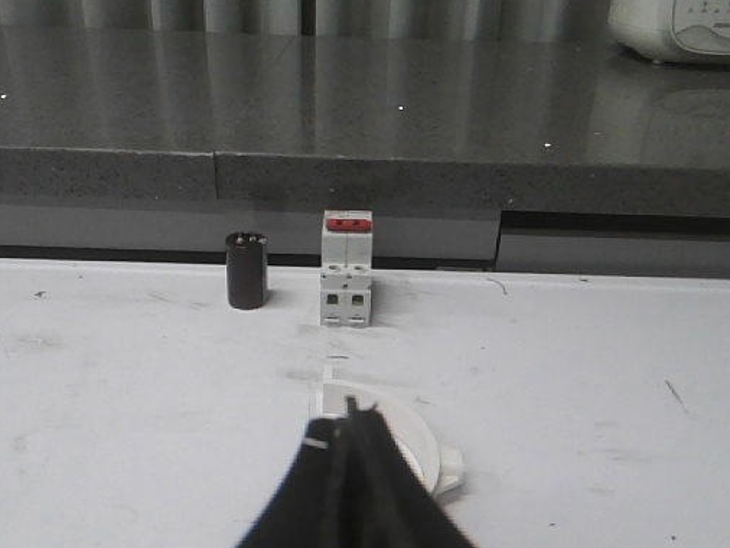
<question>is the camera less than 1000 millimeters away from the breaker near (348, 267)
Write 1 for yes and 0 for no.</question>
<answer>1</answer>
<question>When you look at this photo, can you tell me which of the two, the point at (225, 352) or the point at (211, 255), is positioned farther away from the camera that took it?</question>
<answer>The point at (211, 255)</answer>
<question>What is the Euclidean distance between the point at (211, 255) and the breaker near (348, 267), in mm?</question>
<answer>154 millimeters</answer>
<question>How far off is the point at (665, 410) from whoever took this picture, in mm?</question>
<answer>434 millimeters</answer>
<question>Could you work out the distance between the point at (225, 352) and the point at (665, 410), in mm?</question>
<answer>275 millimeters</answer>
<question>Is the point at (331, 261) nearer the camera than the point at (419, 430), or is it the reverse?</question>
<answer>The point at (419, 430)</answer>
